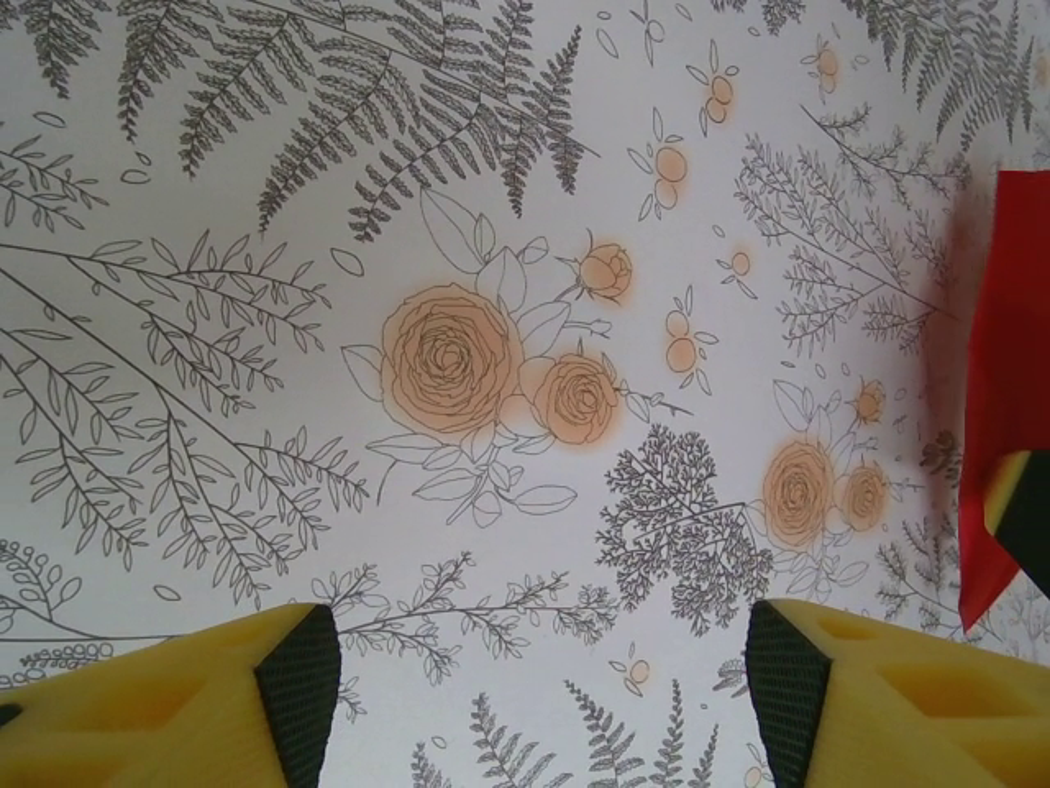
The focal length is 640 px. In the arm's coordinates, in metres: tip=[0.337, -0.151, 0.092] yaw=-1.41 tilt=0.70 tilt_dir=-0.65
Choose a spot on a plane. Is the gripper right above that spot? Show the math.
Plane: at (1001, 363)
Going straight down, the gripper lands at: (379, 537)
Gap right in the picture ≈ 0.262 m
Gap up in the picture ≈ 0.047 m
Picture right, in the arm's axes = (cos(yaw), sin(yaw)) = (cos(-1.41), sin(-1.41)) = (0.160, -0.987)
Picture up, in the arm's axes = (-sin(yaw), cos(yaw)) = (0.987, 0.160)
Move = gap right × picture right + gap up × picture up = 0.262 × (0.160, -0.987) + 0.047 × (0.987, 0.160) = (0.088, -0.251) m
Goal = tip + move = (0.337, -0.151) + (0.088, -0.251) = (0.425, -0.402) m
Length of the move = √(0.088² + (-0.251)²) = 0.266 m
Lined up (within 0.02 m)? 0.266 ≥ 0.02, so no
